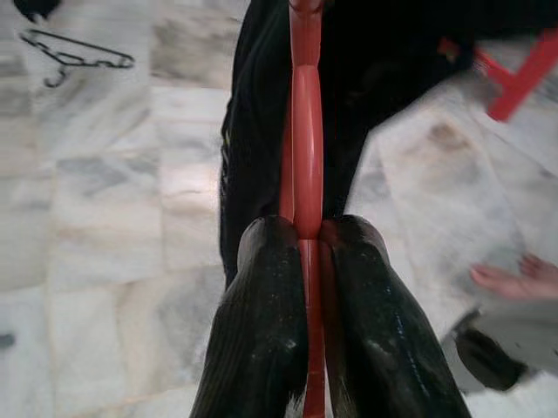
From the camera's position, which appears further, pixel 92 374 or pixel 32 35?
pixel 32 35

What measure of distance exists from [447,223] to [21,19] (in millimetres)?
1356

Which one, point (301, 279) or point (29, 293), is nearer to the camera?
point (301, 279)

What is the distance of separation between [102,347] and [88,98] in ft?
2.121

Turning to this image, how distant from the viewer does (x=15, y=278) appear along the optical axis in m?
0.787

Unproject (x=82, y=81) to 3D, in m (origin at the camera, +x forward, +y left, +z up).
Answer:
(0.972, 0.556, 0.356)

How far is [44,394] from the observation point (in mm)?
703

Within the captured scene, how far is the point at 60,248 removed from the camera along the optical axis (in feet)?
2.678

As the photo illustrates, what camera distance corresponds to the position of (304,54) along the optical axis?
0.336ft

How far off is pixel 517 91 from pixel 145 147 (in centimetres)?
102.5

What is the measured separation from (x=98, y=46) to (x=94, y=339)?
81.4cm

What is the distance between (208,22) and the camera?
3.559ft

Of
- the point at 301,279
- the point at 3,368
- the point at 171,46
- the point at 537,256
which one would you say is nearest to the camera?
the point at 301,279

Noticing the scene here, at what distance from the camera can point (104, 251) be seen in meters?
0.820

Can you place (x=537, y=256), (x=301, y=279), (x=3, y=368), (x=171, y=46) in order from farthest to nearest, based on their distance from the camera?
1. (x=171, y=46)
2. (x=537, y=256)
3. (x=3, y=368)
4. (x=301, y=279)

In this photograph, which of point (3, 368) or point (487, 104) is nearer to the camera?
point (3, 368)

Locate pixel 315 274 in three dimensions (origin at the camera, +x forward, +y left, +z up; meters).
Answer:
(0.089, -0.008, -0.017)

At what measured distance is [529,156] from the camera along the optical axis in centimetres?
101.4

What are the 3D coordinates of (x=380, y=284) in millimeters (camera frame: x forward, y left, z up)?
(63, -18, -13)

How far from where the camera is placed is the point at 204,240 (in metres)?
0.846

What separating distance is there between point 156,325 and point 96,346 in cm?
12.8

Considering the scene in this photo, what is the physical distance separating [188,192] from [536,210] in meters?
0.916

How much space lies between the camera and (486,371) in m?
0.380
